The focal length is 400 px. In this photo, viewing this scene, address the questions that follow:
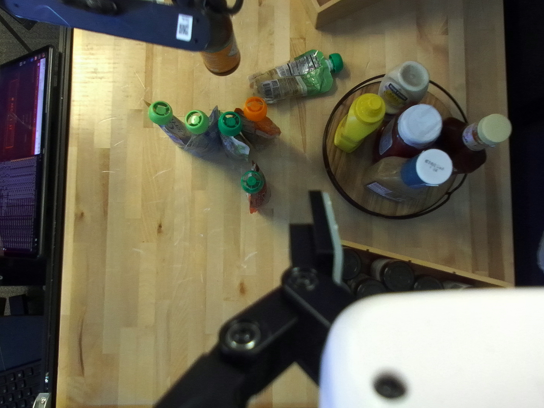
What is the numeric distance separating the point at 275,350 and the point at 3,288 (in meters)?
1.72

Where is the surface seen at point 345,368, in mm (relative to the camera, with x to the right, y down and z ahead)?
(14, 32, 78)

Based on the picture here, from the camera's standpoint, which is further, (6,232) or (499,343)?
(6,232)

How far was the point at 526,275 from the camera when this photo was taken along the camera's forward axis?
863 mm

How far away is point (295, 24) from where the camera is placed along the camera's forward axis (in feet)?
2.30

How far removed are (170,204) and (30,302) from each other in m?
1.12

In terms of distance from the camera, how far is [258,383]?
10.5 centimetres

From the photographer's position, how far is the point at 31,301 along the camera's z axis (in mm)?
1472

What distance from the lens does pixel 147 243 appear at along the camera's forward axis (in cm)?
67.8

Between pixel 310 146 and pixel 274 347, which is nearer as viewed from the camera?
pixel 274 347

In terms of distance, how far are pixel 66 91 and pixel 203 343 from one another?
493mm

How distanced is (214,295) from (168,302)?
7.7cm

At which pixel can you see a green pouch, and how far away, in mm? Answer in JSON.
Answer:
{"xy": [294, 76], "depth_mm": 673}

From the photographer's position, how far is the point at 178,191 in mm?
683

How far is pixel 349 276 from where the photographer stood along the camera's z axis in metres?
0.64

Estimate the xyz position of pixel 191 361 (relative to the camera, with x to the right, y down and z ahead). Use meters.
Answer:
(-0.133, 0.262, 0.666)

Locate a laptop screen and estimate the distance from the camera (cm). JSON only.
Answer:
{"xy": [14, 151], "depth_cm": 71.5}

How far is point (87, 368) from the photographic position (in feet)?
2.19

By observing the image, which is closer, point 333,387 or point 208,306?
point 333,387
